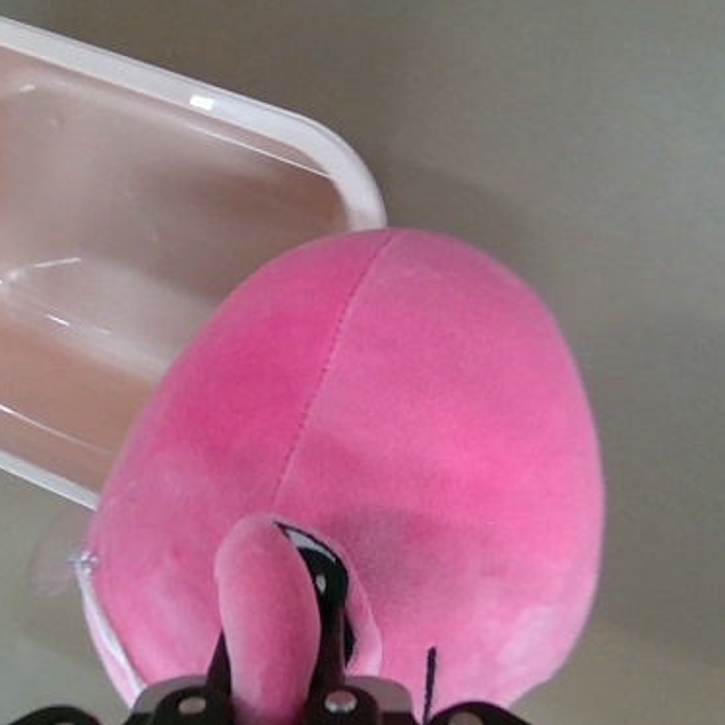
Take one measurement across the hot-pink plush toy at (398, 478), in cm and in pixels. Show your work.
Actual span ≈ 14.6 cm
Endpoints: (97, 646), (578, 378)
Span in pixels = √((578 − 97)² + (646 − 378)²) = 551 px
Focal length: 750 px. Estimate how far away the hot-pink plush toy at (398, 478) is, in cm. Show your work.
Distance from the camera = focal length × actual span ÷ span in pixels = 750 × 14.6 ÷ 551 = 19.9 cm
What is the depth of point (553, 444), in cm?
19.9
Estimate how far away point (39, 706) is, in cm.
68.4
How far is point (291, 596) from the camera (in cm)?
13.5
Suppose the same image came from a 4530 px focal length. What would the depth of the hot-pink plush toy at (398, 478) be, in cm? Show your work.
Distance from the camera = focal length × actual span ÷ span in pixels = 4530 × 14.6 ÷ 551 = 120.0 cm
